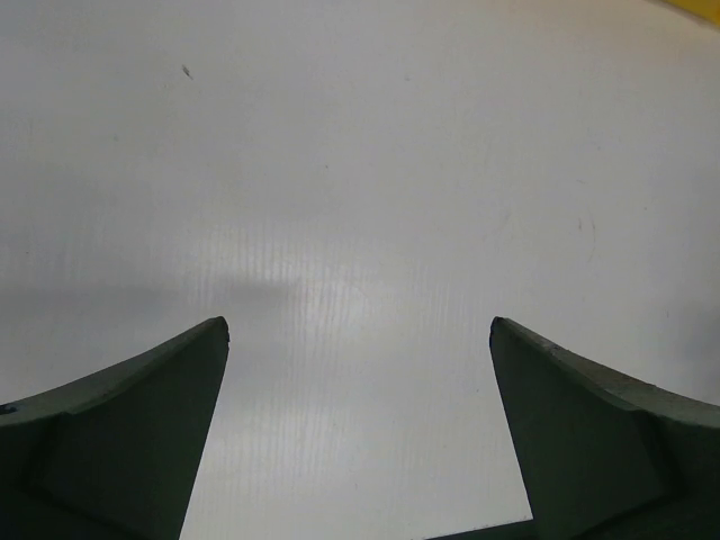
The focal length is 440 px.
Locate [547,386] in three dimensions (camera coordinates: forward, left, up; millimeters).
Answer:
(104, -43, -26)

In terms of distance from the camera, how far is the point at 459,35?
0.302 m

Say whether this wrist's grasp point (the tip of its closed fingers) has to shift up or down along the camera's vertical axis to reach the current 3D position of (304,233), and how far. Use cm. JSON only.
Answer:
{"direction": "up", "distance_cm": 4.3}

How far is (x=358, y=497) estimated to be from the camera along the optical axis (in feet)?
0.905

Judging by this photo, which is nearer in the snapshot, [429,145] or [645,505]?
[645,505]

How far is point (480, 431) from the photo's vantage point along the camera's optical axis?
0.315m

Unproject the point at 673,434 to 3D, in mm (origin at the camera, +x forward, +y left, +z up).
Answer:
(62, -44, -22)

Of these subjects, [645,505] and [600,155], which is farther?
[600,155]

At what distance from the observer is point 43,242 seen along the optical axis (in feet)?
0.673

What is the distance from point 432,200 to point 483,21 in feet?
0.448

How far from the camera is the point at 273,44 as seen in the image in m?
0.249

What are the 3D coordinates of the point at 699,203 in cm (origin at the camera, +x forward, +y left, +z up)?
(42.1, -32.4, 7.1)

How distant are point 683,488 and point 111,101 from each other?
10.13 inches

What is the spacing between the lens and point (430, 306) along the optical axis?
29.5cm

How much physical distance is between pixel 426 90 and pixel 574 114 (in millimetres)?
138

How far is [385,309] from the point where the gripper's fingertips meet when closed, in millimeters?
133

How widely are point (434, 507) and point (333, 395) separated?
0.375 feet

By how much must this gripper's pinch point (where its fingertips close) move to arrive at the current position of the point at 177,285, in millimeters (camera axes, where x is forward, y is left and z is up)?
(81, 96, 13)

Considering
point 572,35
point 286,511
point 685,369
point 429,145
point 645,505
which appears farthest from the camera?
point 685,369

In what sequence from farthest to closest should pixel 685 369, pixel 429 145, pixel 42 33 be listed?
pixel 685 369, pixel 429 145, pixel 42 33

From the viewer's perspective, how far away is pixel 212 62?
0.773ft

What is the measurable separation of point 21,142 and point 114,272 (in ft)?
0.233

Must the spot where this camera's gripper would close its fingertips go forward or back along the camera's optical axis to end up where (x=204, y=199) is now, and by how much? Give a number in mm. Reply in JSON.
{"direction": "forward", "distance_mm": 86}

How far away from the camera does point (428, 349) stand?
0.295 m

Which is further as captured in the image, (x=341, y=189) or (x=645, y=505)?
(x=341, y=189)

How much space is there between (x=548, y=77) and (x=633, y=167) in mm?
118

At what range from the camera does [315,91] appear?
0.260 meters
